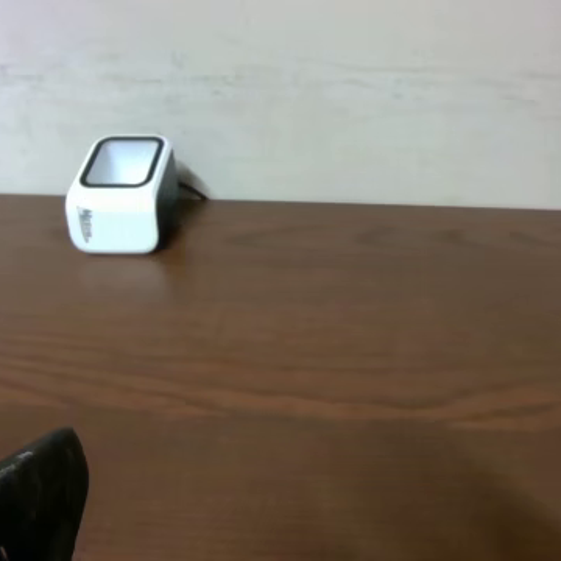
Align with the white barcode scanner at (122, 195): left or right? Left
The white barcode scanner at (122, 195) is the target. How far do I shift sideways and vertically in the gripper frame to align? Left 0.198 m / down 0.054 m
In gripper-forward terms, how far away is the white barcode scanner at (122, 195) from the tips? 0.389 m
